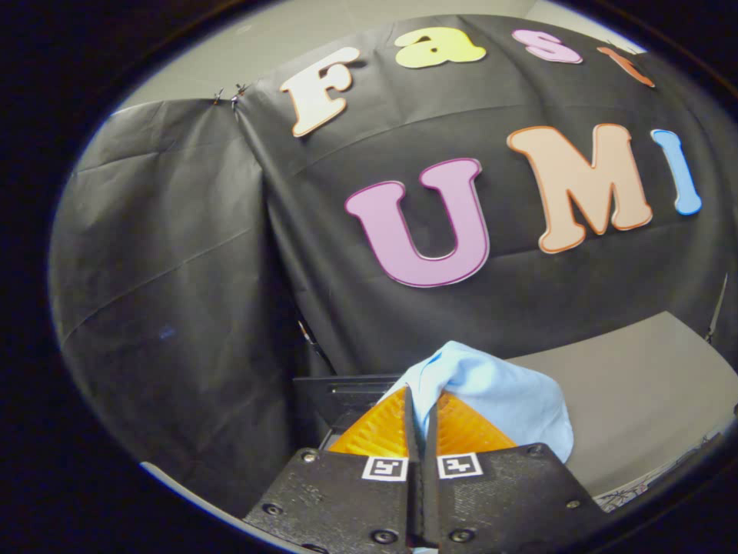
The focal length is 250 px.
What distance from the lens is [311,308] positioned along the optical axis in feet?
2.284

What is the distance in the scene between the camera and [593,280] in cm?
40.5

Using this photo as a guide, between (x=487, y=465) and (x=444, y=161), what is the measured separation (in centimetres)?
55.3

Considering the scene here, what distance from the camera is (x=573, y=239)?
0.399 meters

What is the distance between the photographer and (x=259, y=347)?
0.567 m

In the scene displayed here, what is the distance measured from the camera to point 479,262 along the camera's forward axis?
51.1 centimetres

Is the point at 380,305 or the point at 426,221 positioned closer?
the point at 426,221

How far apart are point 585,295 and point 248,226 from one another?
87.0 centimetres

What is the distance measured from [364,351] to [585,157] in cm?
82.9

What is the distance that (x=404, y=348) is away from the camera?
0.676 meters

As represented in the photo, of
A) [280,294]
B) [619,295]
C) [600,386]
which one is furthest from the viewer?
[280,294]

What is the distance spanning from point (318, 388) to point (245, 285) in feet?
1.081

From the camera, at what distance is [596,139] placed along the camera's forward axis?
0.289 m

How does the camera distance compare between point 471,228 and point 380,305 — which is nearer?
point 471,228

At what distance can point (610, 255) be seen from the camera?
368 mm

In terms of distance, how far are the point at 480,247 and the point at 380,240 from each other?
0.764ft

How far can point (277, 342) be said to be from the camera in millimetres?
617

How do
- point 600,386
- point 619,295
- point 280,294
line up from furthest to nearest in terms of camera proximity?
point 280,294, point 619,295, point 600,386

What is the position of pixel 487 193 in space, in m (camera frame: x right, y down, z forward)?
(0.233, -0.202, 0.450)

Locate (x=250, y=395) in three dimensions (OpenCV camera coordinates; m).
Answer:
(-0.304, 0.310, 0.495)

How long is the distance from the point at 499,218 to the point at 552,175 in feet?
0.536

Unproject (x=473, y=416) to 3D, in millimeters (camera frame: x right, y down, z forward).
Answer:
(44, 74, 91)

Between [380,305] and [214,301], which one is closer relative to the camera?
[214,301]
